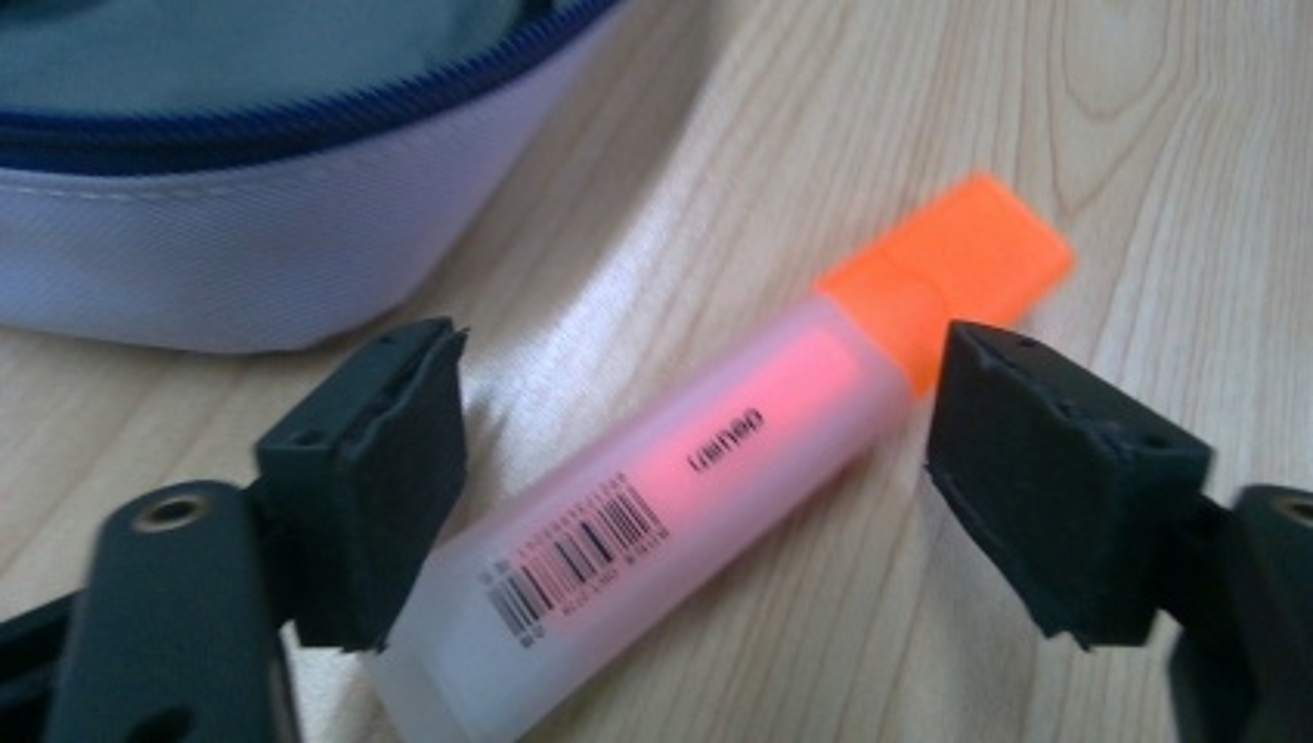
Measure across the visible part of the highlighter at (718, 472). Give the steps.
Real span ≈ 2.4 cm
Endpoints: (660, 401), (767, 530)
Span in the image = √((767 - 660)² + (530 - 401)²) = 168 px
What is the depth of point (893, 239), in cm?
11.2
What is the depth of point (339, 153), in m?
0.081
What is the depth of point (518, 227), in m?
0.122
